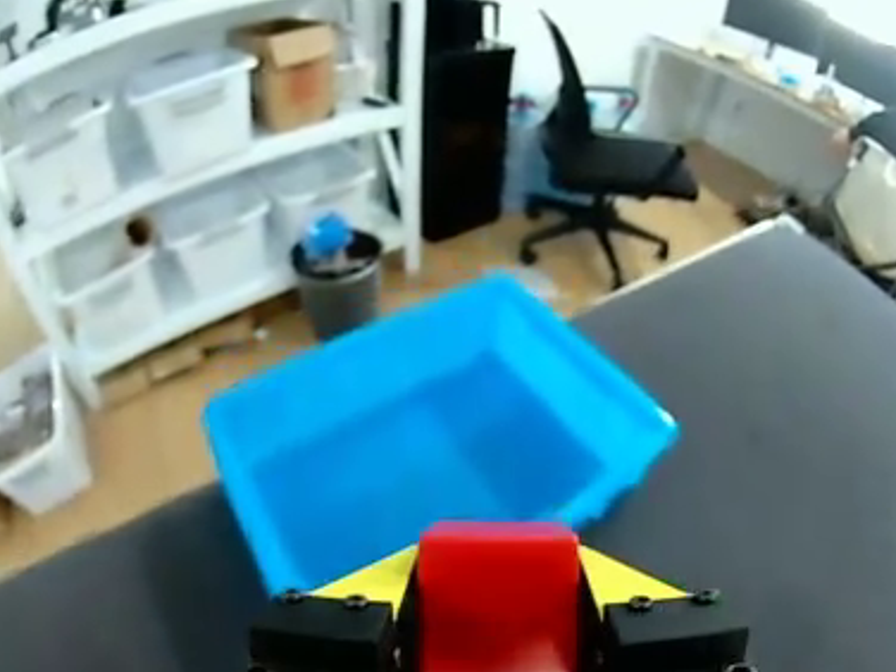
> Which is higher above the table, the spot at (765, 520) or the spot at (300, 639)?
spot at (300, 639)
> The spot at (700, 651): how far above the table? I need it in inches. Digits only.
8.3
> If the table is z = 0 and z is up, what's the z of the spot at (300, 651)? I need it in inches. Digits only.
8.0
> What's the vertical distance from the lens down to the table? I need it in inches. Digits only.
11.3
